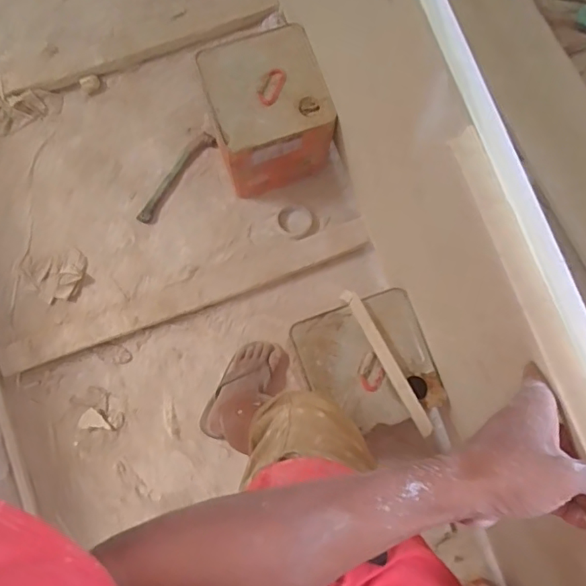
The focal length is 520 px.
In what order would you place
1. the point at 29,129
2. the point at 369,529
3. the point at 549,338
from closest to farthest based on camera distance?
the point at 369,529 → the point at 549,338 → the point at 29,129

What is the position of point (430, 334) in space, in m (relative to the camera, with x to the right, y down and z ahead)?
(0.319, 0.098, 1.206)

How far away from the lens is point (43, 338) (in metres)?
1.139

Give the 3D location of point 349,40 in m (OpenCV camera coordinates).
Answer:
(0.150, -0.672, 1.378)

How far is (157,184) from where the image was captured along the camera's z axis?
1.248 metres

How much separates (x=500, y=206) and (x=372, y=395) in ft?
1.996

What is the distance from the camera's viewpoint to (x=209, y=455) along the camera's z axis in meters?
1.148

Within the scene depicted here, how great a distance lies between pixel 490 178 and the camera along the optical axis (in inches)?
14.87

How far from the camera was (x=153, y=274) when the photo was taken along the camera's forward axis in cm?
121.1

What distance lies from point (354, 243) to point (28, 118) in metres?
0.839

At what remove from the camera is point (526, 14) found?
127.4cm

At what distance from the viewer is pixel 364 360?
94.1 centimetres

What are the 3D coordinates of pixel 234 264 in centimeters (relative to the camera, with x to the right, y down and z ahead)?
(-13.7, -6.7, 121.3)

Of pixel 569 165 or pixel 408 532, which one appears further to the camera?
pixel 569 165

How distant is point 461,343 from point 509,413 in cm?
84.9

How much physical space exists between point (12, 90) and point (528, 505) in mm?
1359

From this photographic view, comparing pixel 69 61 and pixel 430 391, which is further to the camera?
pixel 69 61

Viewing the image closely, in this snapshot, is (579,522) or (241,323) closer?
(579,522)

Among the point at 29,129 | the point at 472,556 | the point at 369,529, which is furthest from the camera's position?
the point at 29,129

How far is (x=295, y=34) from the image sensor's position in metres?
1.045

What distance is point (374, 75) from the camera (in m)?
1.406

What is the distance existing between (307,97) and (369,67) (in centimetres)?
45.8

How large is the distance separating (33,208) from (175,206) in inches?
13.02
